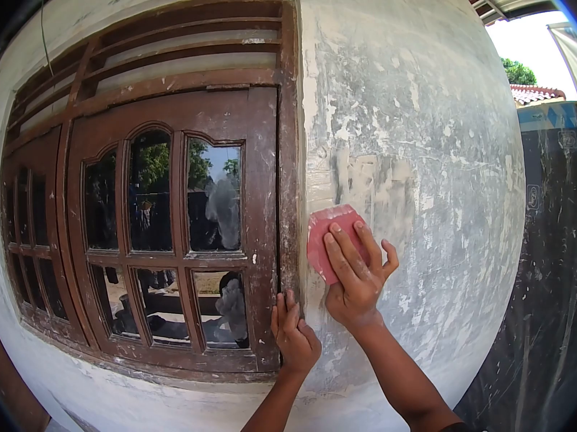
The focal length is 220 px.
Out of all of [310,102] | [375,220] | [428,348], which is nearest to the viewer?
[310,102]

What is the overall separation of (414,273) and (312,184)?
0.291 metres

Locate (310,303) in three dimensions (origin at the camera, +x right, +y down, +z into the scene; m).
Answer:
(0.039, 0.159, 0.379)

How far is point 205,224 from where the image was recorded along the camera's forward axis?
38.9cm

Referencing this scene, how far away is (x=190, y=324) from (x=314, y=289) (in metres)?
0.267

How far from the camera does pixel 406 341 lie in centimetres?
42.5

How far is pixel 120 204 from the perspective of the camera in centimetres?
34.7

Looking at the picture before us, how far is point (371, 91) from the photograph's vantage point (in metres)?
0.355

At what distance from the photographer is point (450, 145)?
39.6 cm

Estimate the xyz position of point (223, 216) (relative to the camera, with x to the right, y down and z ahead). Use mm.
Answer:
(-119, 1, 390)

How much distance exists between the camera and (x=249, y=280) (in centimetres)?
39.5

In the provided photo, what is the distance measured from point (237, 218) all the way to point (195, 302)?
19.5 centimetres

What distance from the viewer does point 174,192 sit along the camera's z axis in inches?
14.34

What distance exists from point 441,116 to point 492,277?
21.10 inches

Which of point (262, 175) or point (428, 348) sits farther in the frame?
point (428, 348)

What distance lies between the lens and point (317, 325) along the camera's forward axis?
0.386m

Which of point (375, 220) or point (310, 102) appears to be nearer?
point (310, 102)

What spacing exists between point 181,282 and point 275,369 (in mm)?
288

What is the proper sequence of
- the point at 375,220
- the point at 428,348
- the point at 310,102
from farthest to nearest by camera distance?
the point at 428,348, the point at 375,220, the point at 310,102

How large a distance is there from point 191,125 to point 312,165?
0.235 metres

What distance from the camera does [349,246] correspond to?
0.896 feet

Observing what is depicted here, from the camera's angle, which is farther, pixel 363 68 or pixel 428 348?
pixel 428 348

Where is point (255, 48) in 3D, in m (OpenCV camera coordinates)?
(-0.070, -0.349, 0.360)
